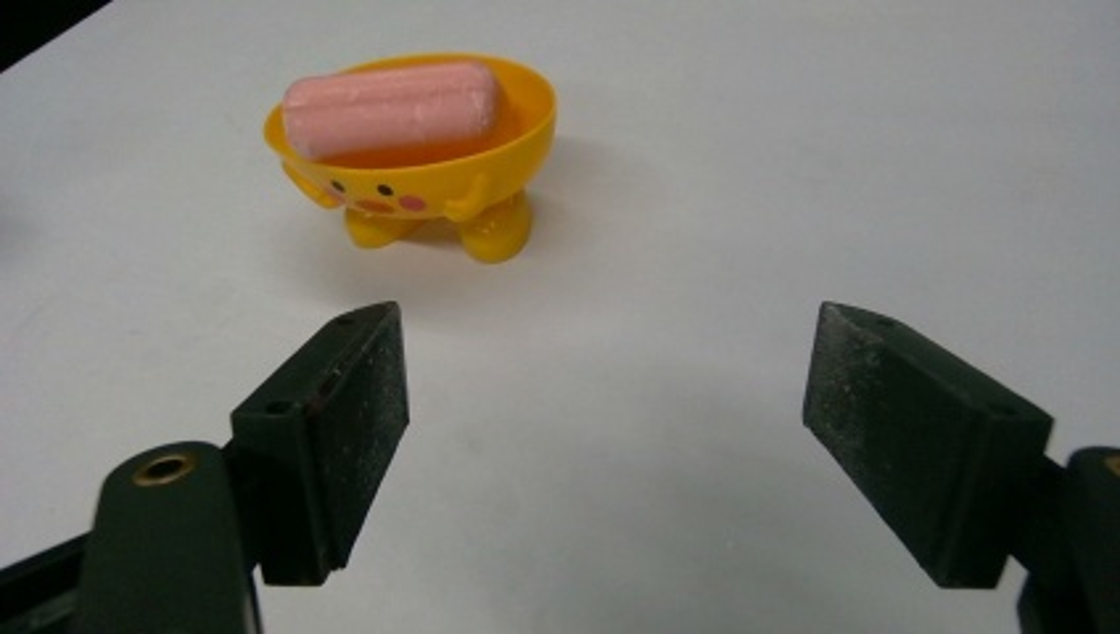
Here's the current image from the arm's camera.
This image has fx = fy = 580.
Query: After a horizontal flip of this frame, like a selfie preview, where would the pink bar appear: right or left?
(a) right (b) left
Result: a
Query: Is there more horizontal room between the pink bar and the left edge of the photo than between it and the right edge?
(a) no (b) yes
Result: a
